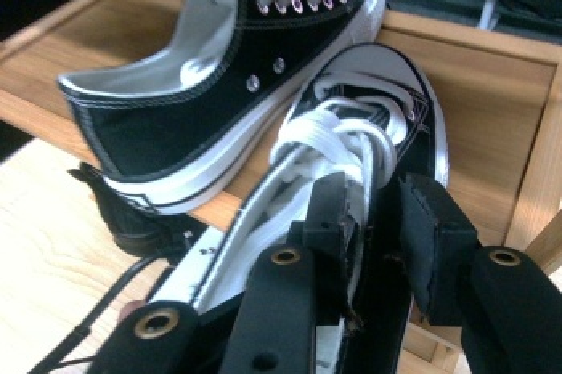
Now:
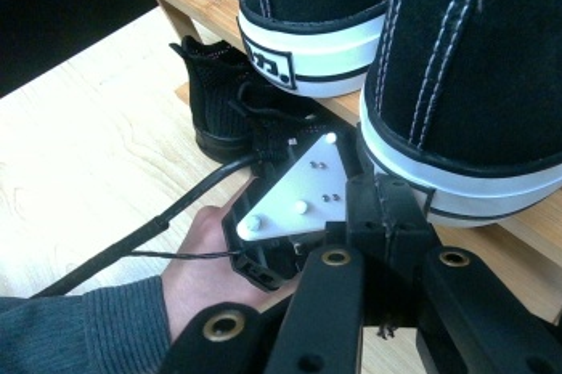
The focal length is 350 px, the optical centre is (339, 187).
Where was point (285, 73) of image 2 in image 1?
[145, 205]
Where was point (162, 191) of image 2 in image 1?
[89, 295]
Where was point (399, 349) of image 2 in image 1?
out of view
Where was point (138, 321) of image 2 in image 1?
out of view
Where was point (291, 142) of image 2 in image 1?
[187, 234]
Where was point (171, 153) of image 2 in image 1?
[93, 256]
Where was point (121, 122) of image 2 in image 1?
[38, 237]
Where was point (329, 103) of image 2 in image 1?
[190, 214]
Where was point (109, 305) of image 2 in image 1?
out of view
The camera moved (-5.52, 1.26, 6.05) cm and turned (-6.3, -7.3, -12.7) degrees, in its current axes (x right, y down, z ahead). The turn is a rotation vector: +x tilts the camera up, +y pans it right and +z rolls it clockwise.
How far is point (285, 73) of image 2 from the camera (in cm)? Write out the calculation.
Same point in image 1: (145, 205)
Lens distortion: small
With the camera's turn undone = (145, 205) rotated by (6.3, 7.3, 12.7) degrees = (203, 131)
Shift in x = 203 - 285 = -82 px
Pixels from centre = 203 - 339 = -136 px
Depth = (focal length * move right - pixels from centre * move ahead) / shift = (350 * (-5.52) - (-136) * 6.05) / (-82) = (-1932 - (-822.8)) / (-82) = -1109.2 / (-82) = 13.5 cm
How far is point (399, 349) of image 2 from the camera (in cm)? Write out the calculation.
Same point in image 1: out of view, so can't triangulate
Depth: about 27.1 cm
